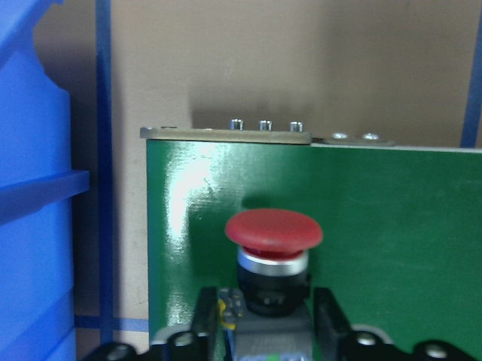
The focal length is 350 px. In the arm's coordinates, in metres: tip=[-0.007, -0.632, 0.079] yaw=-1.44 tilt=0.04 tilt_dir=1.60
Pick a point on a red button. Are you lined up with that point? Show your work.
Red button: at (268, 232)
Spot straight below the gripper: (270, 306)
Gap right in the image: about 0.000 m
Gap up in the image: about 0.039 m
Image right, in the arm's axes = (cos(yaw), sin(yaw)) = (cos(-1.44), sin(-1.44)) = (0.130, -0.991)
Image up, in the arm's axes = (-sin(yaw), cos(yaw)) = (0.991, 0.130)
Move = gap right * image right + gap up * image up = 0.000 * (0.130, -0.991) + 0.039 * (0.991, 0.130) = (0.039, 0.005) m
New position = tip + move = (-0.007, -0.632) + (0.039, 0.005) = (0.032, -0.627) m
Length of the move = sqrt(0.039^2 + 0.005^2) = 0.039 m
Lined up (within 0.02 m)? 0.039 >= 0.02, so no
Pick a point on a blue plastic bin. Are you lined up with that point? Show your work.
Blue plastic bin: at (39, 182)
Spot straight below the gripper: (270, 306)
Gap right in the image: about -0.117 m
Gap up in the image: about 0.058 m
Image right, in the arm's axes = (cos(yaw), sin(yaw)) = (cos(-1.44), sin(-1.44)) = (0.130, -0.991)
Image up, in the arm's axes = (-sin(yaw), cos(yaw)) = (0.991, 0.130)
Move = gap right * image right + gap up * image up = -0.117 * (0.130, -0.991) + 0.058 * (0.991, 0.130) = (0.042, 0.123) m
New position = tip + move = (-0.007, -0.632) + (0.042, 0.123) = (0.035, -0.509) m
Length of the move = sqrt(0.042^2 + 0.123^2) = 0.130 m
Lined up (within 0.02 m)? 0.130 >= 0.02, so no
